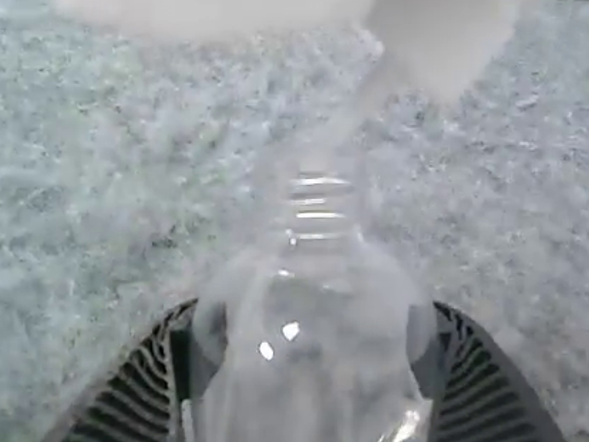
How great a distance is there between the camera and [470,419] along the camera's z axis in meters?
0.093

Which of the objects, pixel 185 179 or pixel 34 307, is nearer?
pixel 34 307

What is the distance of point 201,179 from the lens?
0.273 m

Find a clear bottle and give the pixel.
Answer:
(298, 425)

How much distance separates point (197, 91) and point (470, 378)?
0.233 m

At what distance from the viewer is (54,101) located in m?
0.290

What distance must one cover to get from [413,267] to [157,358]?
173mm

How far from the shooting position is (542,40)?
14.49 inches

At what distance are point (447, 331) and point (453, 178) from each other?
0.634 feet

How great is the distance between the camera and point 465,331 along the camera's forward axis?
112 mm

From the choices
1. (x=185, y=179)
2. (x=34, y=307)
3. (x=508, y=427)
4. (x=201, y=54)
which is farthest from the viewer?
(x=201, y=54)

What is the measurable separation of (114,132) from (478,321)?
17.3 cm

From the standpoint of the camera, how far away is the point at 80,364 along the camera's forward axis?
0.720ft

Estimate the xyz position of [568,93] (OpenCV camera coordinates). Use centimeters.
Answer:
(15.3, -7.1, 34.5)

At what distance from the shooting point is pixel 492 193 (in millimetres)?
295

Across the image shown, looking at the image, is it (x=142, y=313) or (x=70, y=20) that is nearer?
(x=142, y=313)

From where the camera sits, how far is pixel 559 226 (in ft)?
0.953

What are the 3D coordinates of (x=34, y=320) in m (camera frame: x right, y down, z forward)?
(-0.087, 0.033, 0.227)
